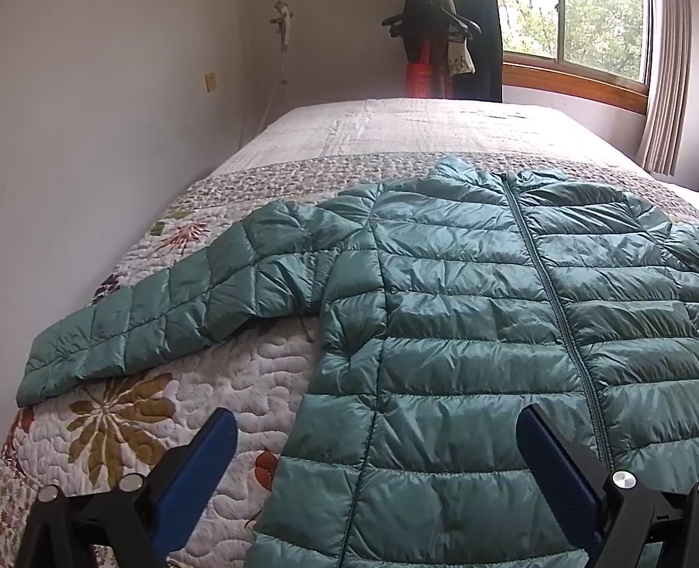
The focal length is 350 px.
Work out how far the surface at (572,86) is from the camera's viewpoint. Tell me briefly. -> Estimated at 1472 mm.
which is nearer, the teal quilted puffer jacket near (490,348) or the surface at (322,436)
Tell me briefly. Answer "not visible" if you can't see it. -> The surface at (322,436), it seems.
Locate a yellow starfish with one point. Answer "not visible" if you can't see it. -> not visible
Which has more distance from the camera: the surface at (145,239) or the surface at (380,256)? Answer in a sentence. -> The surface at (145,239) is the more distant one.
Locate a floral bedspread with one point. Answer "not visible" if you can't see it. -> (113,433)
